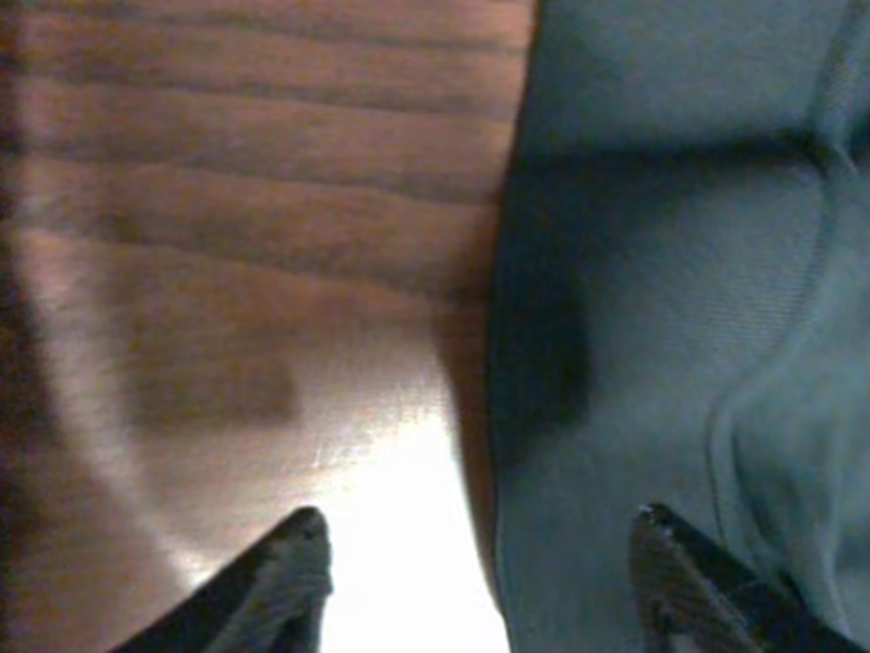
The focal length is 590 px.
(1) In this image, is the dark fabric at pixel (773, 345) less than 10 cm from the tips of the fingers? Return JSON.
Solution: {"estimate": true}
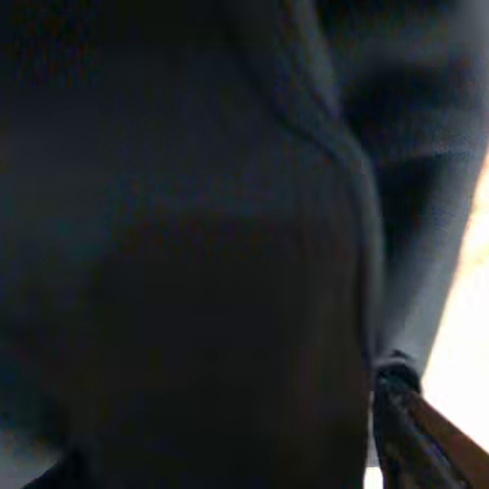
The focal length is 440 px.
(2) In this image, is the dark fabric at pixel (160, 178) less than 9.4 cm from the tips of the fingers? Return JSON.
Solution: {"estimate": true}
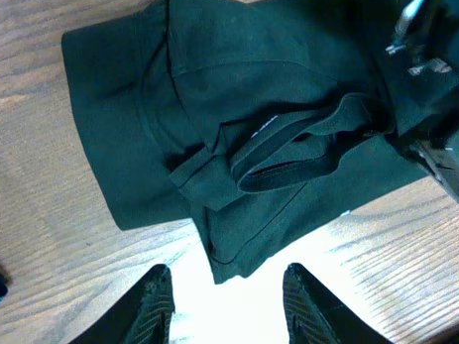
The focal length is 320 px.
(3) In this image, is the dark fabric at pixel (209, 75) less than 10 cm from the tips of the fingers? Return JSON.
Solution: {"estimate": false}
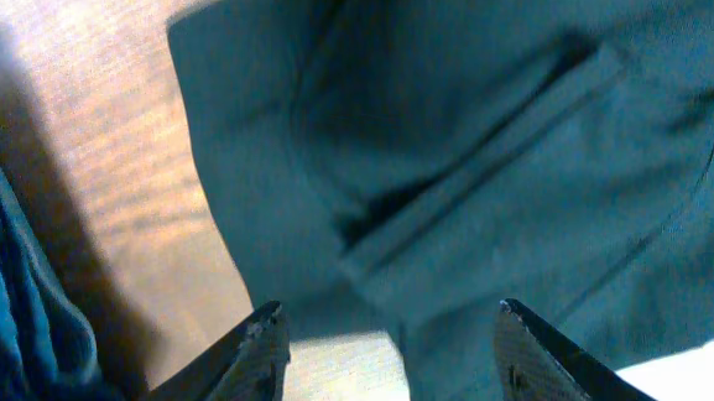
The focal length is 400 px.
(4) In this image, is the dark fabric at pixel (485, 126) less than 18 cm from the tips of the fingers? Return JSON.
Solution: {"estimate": true}
